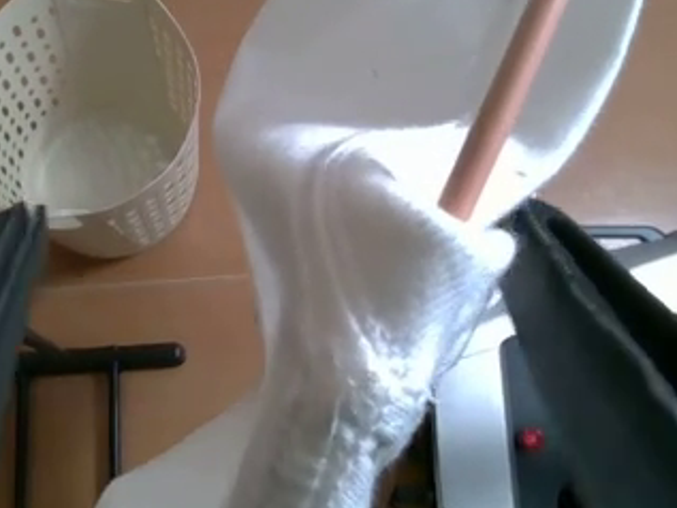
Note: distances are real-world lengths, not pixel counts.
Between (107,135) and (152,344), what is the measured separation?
41.9cm

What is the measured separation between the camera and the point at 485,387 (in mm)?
992

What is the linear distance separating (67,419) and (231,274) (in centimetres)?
39.3

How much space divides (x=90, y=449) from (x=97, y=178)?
0.500 metres

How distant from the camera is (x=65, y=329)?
3.978 ft

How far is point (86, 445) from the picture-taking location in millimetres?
1153

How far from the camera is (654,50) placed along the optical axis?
4.623ft

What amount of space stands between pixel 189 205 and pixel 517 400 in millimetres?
645

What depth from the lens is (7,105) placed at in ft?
3.663

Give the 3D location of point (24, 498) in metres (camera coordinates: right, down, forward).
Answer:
(-0.536, 0.422, 1.108)

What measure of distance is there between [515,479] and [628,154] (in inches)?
26.38

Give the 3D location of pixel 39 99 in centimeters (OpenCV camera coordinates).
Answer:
(-54.1, -28.2, 118.1)

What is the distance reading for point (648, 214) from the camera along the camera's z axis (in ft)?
4.285

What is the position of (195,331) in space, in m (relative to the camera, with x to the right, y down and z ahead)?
(-0.260, 0.141, 1.223)

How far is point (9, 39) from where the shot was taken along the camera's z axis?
3.500 ft

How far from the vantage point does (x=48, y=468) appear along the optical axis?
3.734ft

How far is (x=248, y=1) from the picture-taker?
1437 mm

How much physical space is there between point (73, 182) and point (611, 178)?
979 mm
